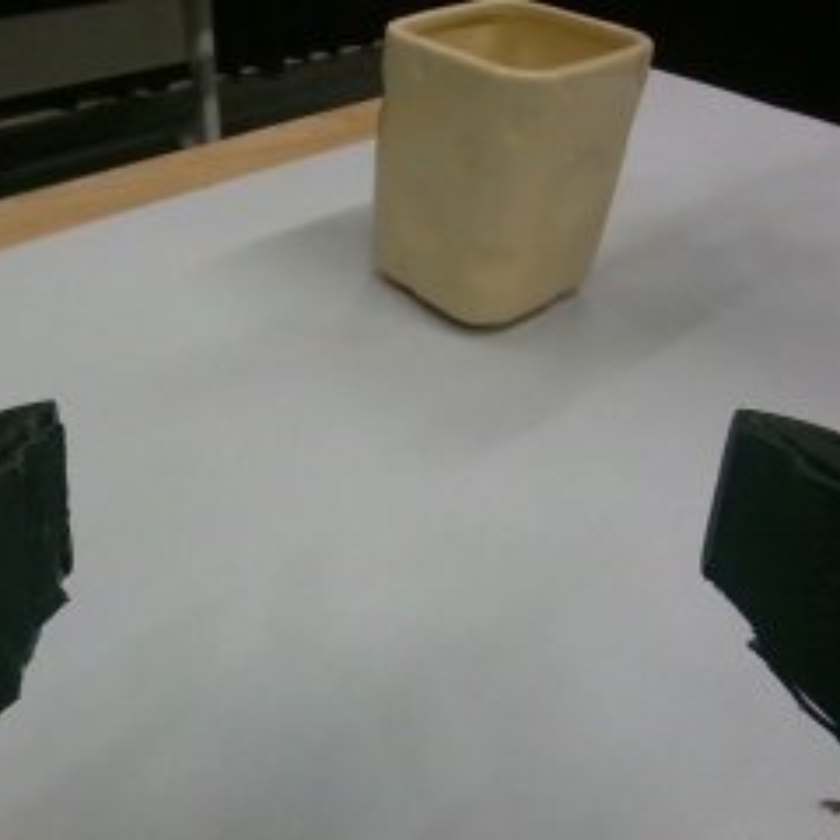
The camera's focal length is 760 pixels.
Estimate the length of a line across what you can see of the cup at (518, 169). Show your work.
Real size ≈ 10.1 cm
Edge pixels: (380, 131), (613, 195)
Size in pixels = √((613 − 380)² + (195 − 131)²) = 242 px
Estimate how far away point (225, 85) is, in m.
2.384
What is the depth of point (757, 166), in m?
0.472
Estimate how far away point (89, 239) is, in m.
0.392
